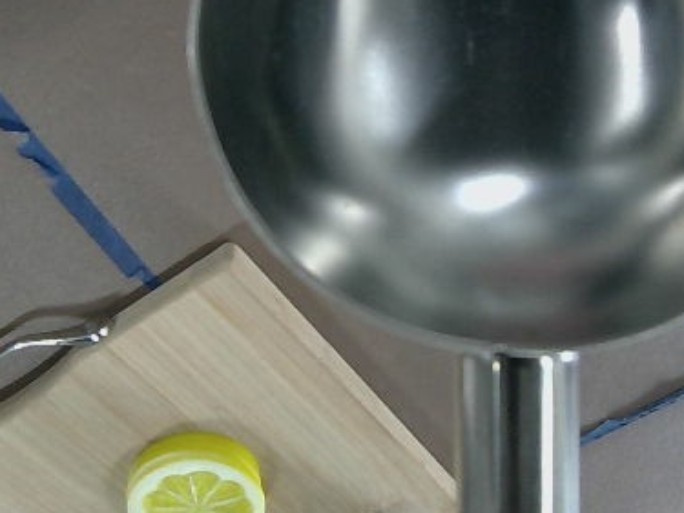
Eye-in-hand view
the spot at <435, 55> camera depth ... 0.133 m
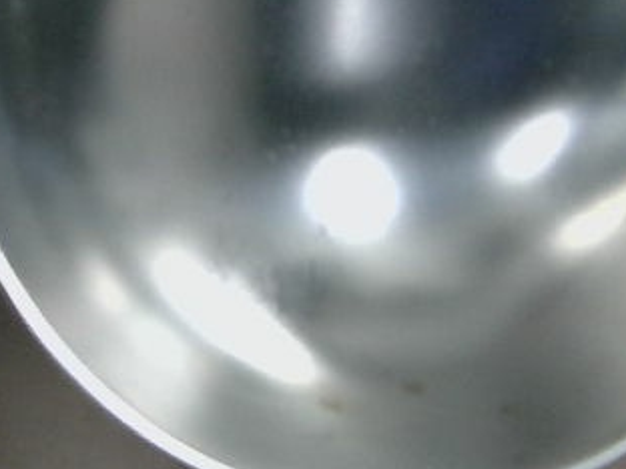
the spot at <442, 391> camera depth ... 0.135 m
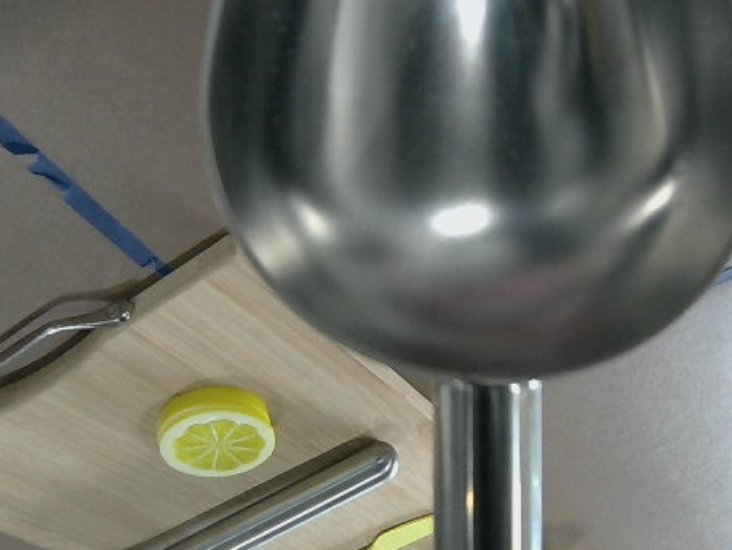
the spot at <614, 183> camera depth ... 0.111 m
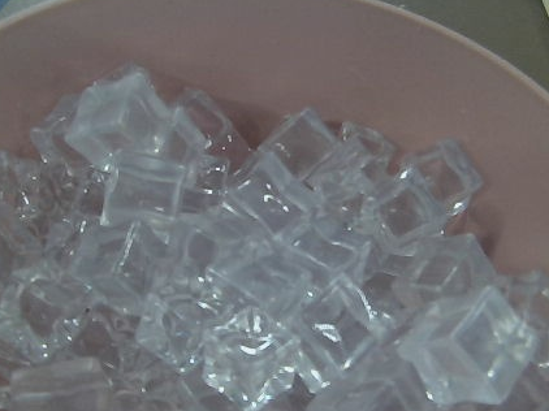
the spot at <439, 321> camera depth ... 0.164 m
